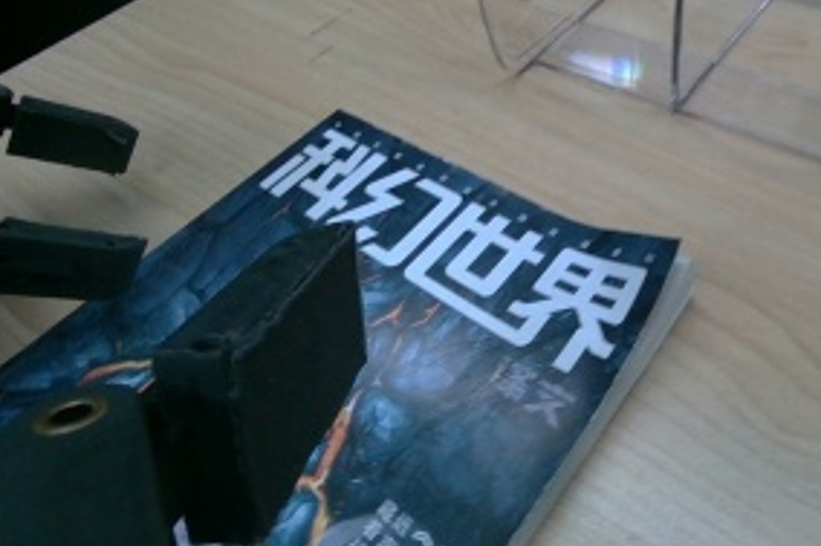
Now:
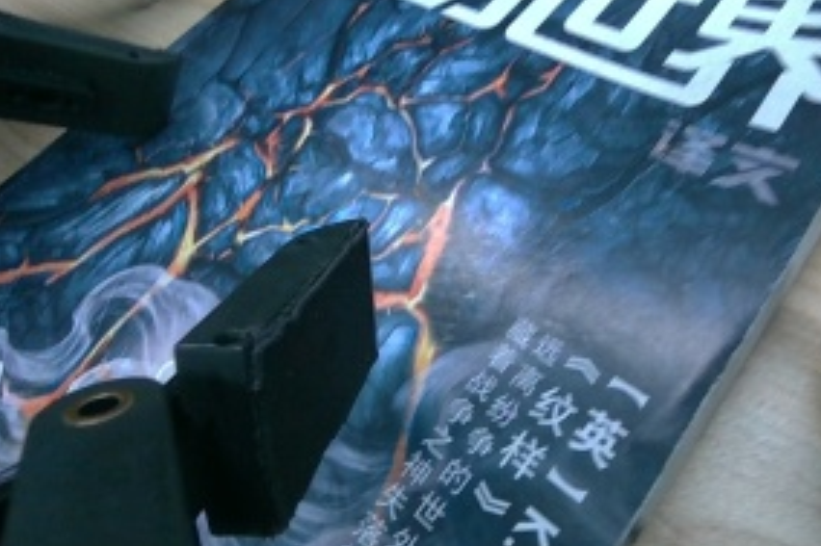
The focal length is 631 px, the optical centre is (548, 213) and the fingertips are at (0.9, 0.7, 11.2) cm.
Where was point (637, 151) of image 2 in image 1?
[480, 378]
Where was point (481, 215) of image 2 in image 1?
[370, 419]
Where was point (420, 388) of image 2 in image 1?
out of view
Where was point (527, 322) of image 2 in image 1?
[391, 503]
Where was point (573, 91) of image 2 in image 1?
[445, 325]
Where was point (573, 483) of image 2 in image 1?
out of view
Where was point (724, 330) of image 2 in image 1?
[512, 517]
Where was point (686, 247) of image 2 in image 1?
[499, 454]
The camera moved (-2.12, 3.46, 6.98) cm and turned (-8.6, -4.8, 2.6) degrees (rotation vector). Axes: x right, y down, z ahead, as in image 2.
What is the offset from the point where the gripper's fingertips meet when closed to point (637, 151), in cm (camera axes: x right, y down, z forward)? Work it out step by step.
Same point in image 1: (480, 378)
Lens distortion: small
With the camera's turn undone = (480, 378) rotated by (8.6, 4.8, -2.6) degrees = (540, 281)
Parallax in y = 281 - 151 = 130 px
Pixels from centre = 281 - 213 = 68 px
Depth = (focal length * move down - pixels from centre * move ahead) / parallax = (631 * 3.46 - 68 * 6.98) / 130 = (2183.26 - 474.64) / 130 = 1708.62 / 130 = 13.1 cm
Right of the camera = (x - centre x) * depth / focal length = (637 - 548) * 13.1 / 631 = 1.8 cm
Down from the camera = (y - centre y) * depth / focal length = (151 - 213) * 13.1 / 631 = -1.3 cm
Offset = (right, down, depth) - fingertips = (1.8, -1.3, 13.1) - (0.9, 0.7, 11.2) = (0.9, -2.0, 1.9) cm
Would the fingertips close on that exact spot? no
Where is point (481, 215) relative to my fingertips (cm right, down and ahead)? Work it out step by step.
Same point in image 1: (370, 419)
Lens distortion: small
With the camera's turn undone = (370, 419) rotated by (8.6, 4.8, -2.6) degrees = (438, 322)
Parallax in y = 322 - 215 = 107 px
Pixels from centre = 322 - 213 = 109 px
Depth = (focal length * move down - pixels from centre * move ahead) / parallax = (631 * 3.46 - 109 * 6.98) / 107 = (2183.26 - 760.82) / 107 = 1422.44 / 107 = 13.3 cm
Right of the camera = (x - centre x) * depth / focal length = (481 - 548) * 13.3 / 631 = -1.4 cm
Down from the camera = (y - centre y) * depth / focal length = (215 - 213) * 13.3 / 631 = 0.0 cm
Offset = (right, down, depth) - fingertips = (-1.4, 0.0, 13.3) - (0.9, 0.7, 11.2) = (-2.3, -0.7, 2.1) cm
Would the fingertips close on that exact spot? no
